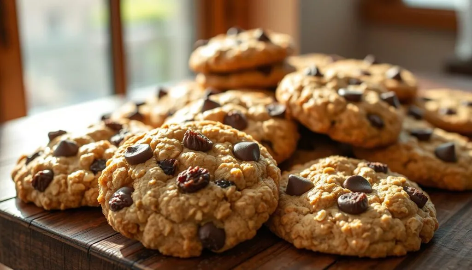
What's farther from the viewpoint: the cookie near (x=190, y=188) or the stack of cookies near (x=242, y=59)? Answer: the stack of cookies
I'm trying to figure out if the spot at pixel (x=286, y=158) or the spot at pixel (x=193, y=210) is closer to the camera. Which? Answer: the spot at pixel (x=193, y=210)
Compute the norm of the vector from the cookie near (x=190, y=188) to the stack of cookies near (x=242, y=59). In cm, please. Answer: roughly 16.5 centimeters
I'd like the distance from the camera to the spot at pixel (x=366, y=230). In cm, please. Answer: roughly 37.8 centimeters
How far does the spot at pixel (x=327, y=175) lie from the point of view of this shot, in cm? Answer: roughly 41.5 centimeters
